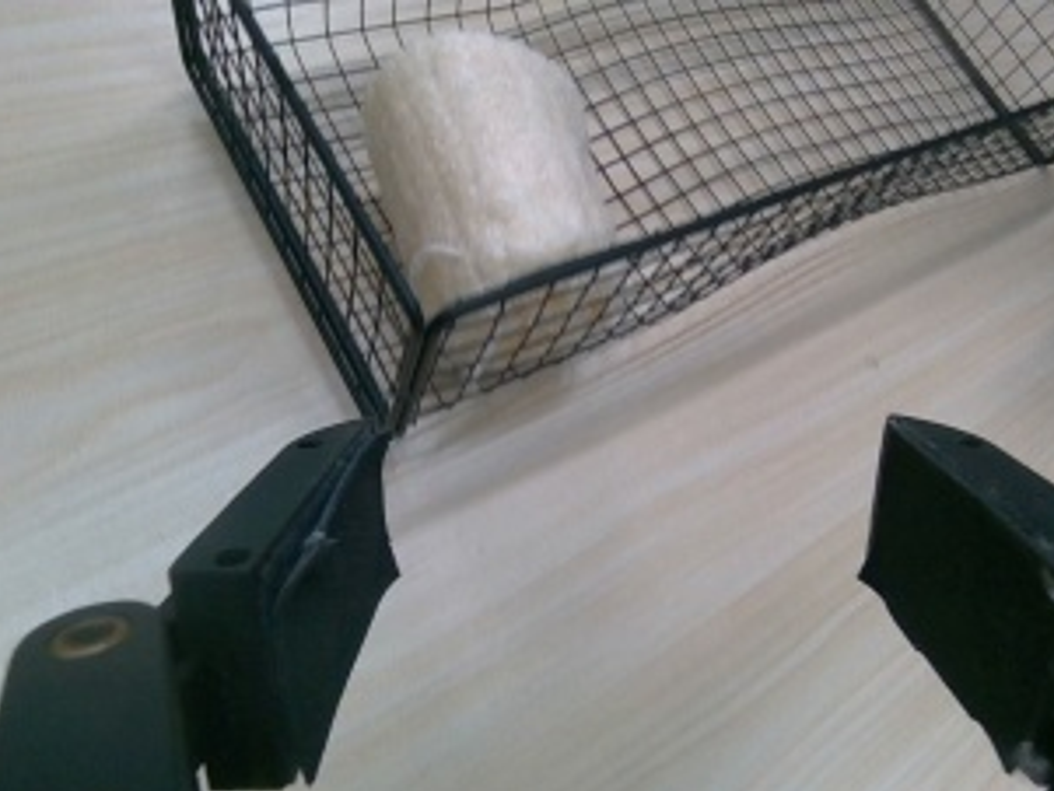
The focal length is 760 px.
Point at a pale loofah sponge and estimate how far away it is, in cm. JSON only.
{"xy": [477, 131], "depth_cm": 19.7}
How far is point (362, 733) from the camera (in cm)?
19.6
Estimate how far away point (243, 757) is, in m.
0.071
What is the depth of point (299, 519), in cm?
7.7
